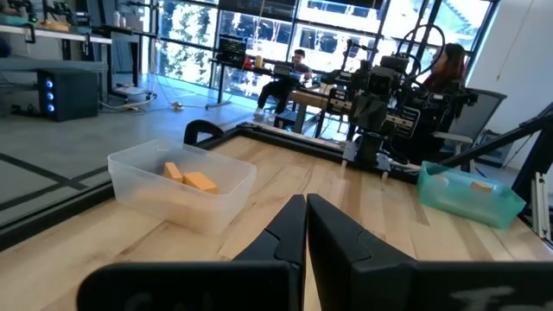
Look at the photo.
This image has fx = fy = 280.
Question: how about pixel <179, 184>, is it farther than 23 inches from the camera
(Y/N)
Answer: N

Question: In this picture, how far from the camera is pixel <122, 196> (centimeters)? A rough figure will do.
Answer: 39 centimeters

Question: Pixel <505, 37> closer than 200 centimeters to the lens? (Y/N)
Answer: N

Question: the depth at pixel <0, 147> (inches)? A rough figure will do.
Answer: 90 inches

